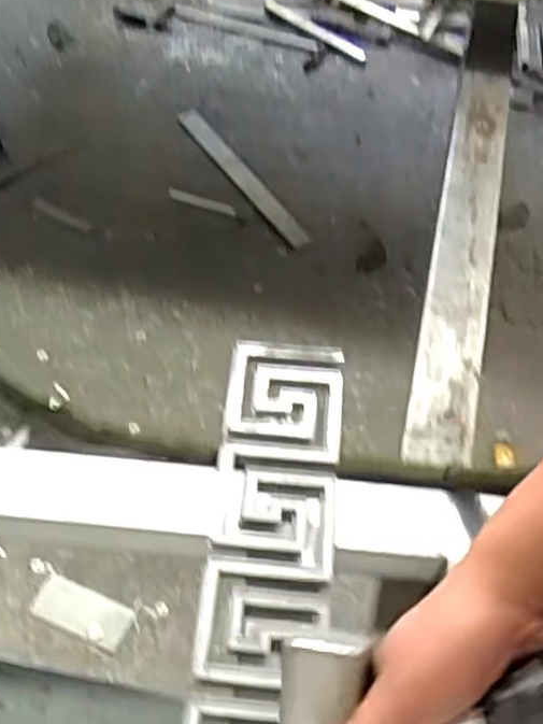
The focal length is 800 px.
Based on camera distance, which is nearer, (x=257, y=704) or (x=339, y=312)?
(x=257, y=704)

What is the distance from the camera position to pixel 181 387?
4.764ft

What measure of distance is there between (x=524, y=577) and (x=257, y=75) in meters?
1.966

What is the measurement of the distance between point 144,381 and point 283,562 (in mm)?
776

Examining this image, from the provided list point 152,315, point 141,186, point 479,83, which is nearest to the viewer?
point 479,83

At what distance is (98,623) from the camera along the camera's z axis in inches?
48.70

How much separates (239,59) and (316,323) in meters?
0.932

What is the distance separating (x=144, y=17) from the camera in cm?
211.2

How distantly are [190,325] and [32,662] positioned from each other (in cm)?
66.6

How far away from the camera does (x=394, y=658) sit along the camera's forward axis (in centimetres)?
35.4

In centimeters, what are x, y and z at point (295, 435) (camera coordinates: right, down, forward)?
(2.4, 7.6, 82.6)

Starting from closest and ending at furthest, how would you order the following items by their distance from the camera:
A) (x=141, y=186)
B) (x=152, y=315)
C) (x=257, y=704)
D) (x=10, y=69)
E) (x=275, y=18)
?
(x=257, y=704) → (x=152, y=315) → (x=141, y=186) → (x=10, y=69) → (x=275, y=18)

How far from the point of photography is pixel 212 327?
152.2 cm

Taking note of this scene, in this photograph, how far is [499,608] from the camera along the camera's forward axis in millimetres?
348

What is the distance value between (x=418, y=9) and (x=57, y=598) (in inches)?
77.05

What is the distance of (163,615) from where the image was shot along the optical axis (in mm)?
1228

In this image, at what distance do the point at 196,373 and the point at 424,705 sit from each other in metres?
1.148

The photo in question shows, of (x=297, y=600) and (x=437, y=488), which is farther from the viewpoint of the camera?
(x=437, y=488)

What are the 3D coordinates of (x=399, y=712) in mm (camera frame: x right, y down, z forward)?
(56, 154, 343)

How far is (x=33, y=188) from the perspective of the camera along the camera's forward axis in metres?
1.775

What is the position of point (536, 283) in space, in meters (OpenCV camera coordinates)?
(0.544, -0.160, 1.678)

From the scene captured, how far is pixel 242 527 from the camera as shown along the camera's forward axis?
75.9 centimetres

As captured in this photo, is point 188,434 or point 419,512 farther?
point 188,434
